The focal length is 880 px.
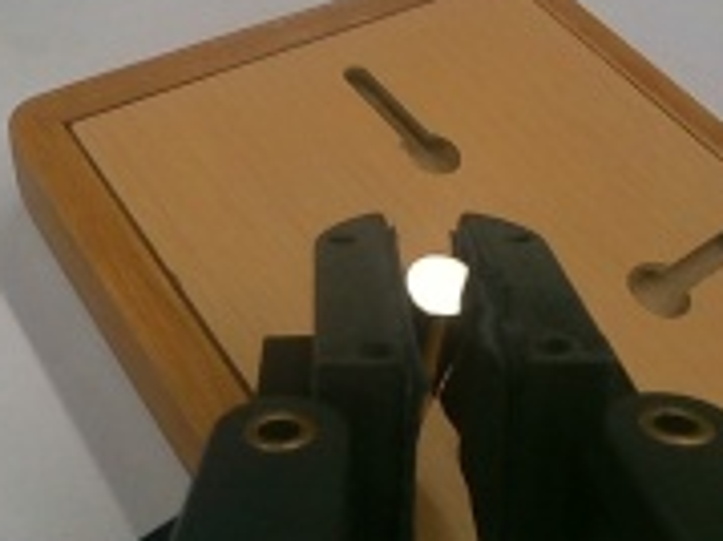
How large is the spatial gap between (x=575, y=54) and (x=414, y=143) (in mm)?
48

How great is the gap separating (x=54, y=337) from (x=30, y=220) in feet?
0.084

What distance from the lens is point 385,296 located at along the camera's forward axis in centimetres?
8.3

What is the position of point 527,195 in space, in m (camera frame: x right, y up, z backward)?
(0.029, 0.013, -0.155)

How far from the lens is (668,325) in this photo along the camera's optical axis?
14.3cm

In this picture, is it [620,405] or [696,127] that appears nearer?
[620,405]

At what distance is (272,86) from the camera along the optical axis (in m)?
0.161

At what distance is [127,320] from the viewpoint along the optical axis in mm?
128

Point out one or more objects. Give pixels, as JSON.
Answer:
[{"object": "small pin", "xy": [434, 284]}]

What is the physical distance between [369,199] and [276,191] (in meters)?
0.016

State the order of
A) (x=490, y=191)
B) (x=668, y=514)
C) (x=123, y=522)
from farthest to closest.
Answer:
(x=490, y=191) → (x=123, y=522) → (x=668, y=514)

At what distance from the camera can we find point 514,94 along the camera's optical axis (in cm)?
17.1

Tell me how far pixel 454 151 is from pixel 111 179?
60mm

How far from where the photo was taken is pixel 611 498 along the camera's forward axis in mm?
67

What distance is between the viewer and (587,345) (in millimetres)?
76

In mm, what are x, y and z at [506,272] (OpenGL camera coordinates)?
(14, 0, -88)

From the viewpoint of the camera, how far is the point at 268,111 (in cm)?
15.7

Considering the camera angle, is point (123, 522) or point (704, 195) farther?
point (704, 195)
